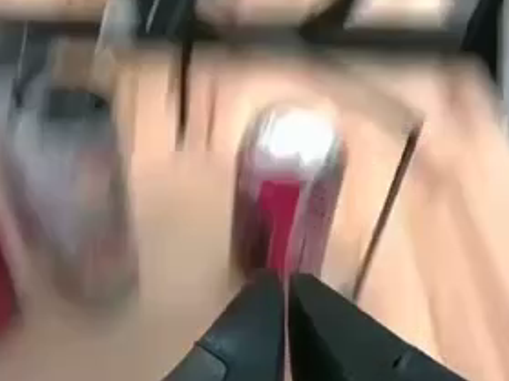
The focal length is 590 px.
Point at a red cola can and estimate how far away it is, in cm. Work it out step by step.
Position in the image: (292, 157)
Endpoints: (236, 185), (336, 200)
Apparent span = √((336 - 236)² + (200 - 185)²) = 101 px
Physical span ≈ 5.8 cm
Depth = focal length · physical span / apparent span = 590 · 5.8 / 101 = 33.9 cm
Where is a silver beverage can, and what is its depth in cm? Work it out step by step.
Position in the image: (70, 163)
Endpoints: (26, 203), (125, 185)
Apparent span = √((125 - 26)² + (203 - 185)²) = 101 px
Physical span ≈ 5.4 cm
Depth = focal length · physical span / apparent span = 590 · 5.4 / 101 = 31.5 cm
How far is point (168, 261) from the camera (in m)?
0.427
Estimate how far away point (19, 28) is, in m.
0.688
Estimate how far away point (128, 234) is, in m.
0.364
